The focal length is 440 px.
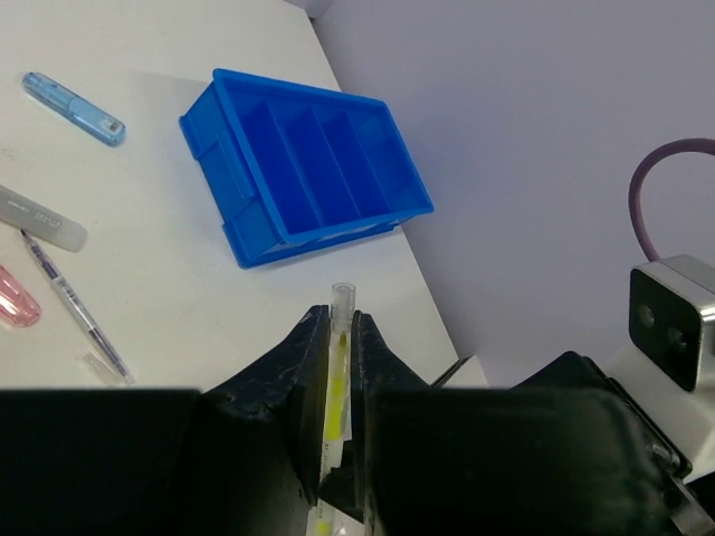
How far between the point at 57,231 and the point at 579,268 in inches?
25.94

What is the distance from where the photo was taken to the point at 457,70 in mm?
712

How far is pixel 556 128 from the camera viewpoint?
646mm

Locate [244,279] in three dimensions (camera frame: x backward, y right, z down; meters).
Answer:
(-0.481, -0.124, 0.008)

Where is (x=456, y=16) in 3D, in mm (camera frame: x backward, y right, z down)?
(-697, 159, -410)

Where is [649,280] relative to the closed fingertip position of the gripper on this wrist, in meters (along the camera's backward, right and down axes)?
(-0.025, 0.123, -0.013)

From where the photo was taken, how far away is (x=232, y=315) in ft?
1.49

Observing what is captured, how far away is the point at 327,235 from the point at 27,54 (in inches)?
12.60

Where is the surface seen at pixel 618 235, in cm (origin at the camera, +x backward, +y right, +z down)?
(-62.6, 37.6, -5.3)

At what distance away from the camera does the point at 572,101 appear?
24.71 inches

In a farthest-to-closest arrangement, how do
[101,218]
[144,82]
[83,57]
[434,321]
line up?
[434,321], [144,82], [83,57], [101,218]

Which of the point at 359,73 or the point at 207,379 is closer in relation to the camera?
the point at 207,379

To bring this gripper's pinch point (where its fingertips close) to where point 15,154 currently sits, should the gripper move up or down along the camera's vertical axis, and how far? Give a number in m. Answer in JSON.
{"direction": "up", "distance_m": 0.112}

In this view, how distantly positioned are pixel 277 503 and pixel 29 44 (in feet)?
1.65

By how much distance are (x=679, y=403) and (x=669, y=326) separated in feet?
0.10

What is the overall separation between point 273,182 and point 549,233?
428 mm

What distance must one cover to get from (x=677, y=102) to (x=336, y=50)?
0.57 metres

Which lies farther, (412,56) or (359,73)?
(359,73)

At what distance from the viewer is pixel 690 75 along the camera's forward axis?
0.55m

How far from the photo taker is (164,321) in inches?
15.58

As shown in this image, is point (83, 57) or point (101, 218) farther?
point (83, 57)

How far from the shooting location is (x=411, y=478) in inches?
1.18

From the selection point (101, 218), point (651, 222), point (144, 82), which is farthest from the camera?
point (651, 222)

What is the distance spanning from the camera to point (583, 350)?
68.2 centimetres

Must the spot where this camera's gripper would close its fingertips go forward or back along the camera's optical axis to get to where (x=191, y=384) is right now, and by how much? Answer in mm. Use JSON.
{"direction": "forward", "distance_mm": 244}

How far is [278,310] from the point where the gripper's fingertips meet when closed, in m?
0.36

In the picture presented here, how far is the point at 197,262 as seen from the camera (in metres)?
0.44
